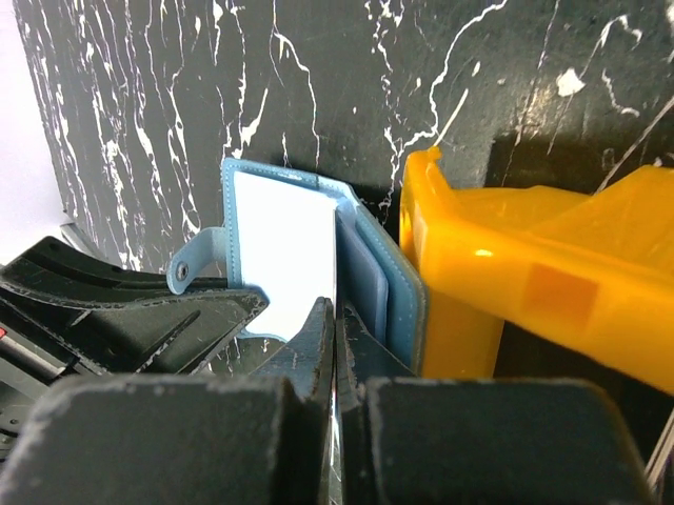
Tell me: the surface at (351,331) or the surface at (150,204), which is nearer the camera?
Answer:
surface at (351,331)
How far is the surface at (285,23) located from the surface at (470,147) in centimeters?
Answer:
9.8
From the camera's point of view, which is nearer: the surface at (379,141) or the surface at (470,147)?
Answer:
surface at (470,147)
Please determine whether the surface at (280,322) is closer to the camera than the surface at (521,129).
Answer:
nope
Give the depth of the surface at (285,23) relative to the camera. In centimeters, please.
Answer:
16.9
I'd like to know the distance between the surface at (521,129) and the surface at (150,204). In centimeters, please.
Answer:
30.2
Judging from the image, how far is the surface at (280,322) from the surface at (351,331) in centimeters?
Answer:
11.6
